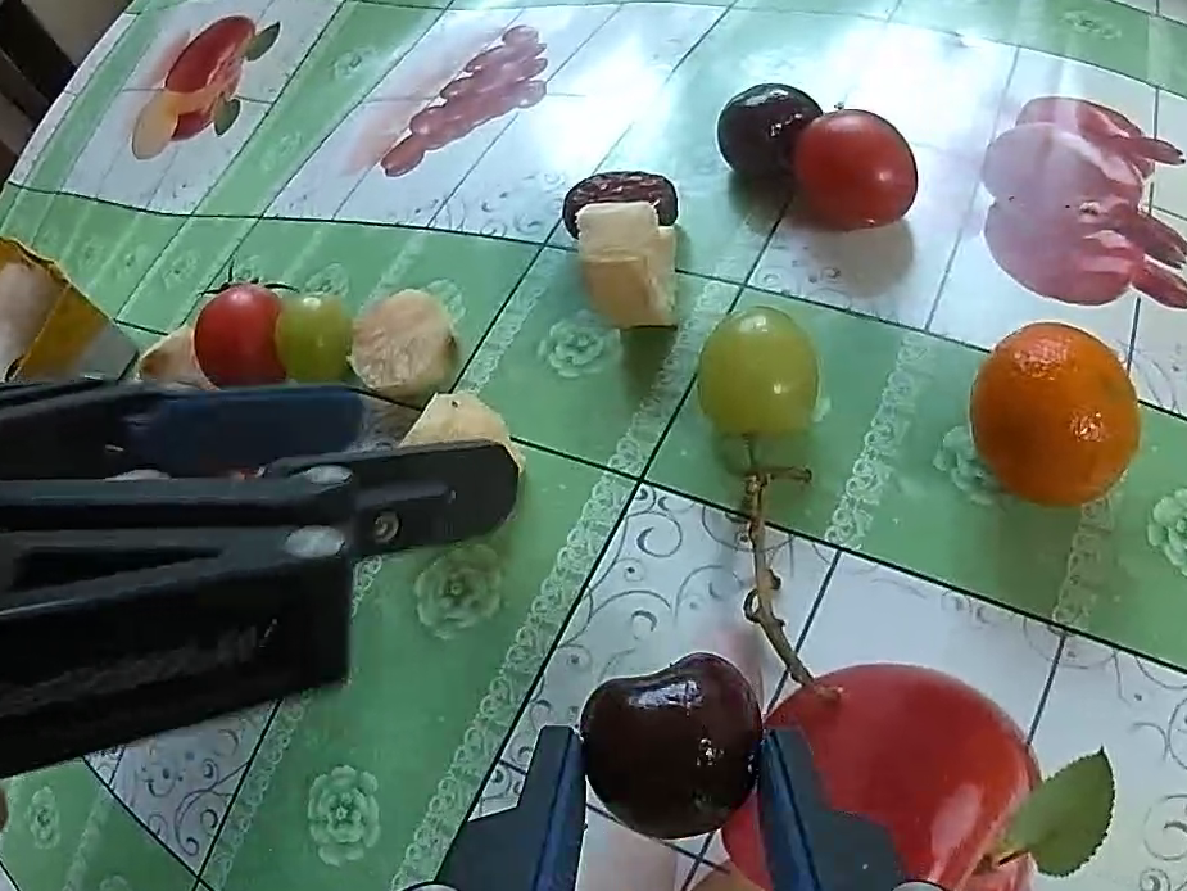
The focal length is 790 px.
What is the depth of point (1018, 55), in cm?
20.6
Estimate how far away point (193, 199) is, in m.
0.290
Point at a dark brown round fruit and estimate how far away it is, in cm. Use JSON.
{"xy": [766, 118], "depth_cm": 18.6}
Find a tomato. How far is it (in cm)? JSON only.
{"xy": [852, 164], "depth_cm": 17.1}
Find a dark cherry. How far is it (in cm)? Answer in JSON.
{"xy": [674, 738], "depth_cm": 11.3}
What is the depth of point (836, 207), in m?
0.179
